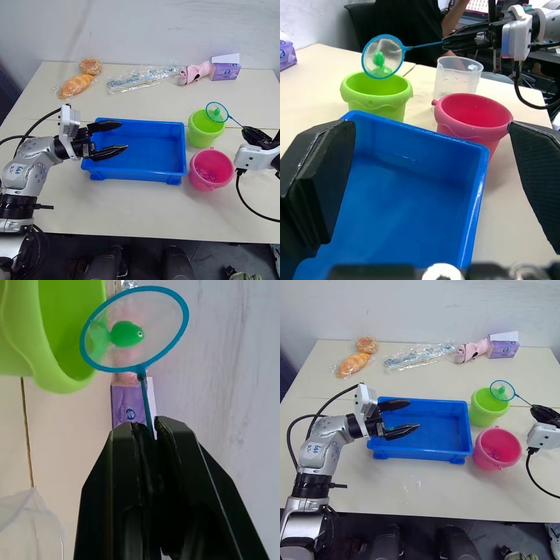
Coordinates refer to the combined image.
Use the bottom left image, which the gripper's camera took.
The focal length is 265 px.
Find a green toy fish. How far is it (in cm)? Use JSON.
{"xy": [126, 334], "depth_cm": 16.1}
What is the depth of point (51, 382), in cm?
16.0
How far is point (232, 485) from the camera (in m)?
0.06
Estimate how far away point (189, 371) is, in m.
0.59
